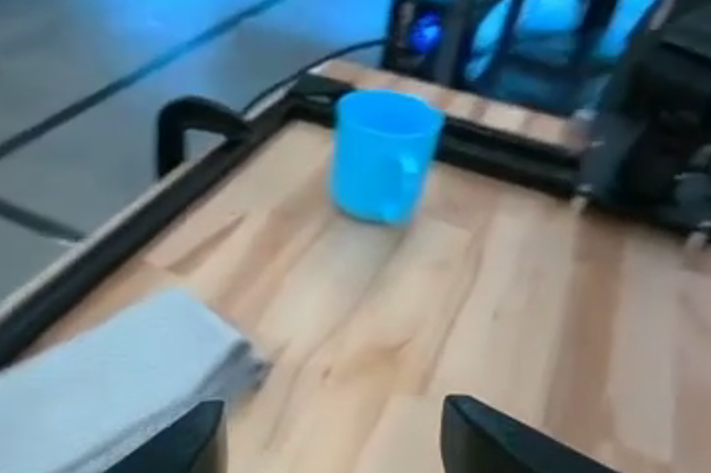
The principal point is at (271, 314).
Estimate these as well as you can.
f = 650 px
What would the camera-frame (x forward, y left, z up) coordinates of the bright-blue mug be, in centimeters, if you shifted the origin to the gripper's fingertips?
42.4, -7.1, 13.3

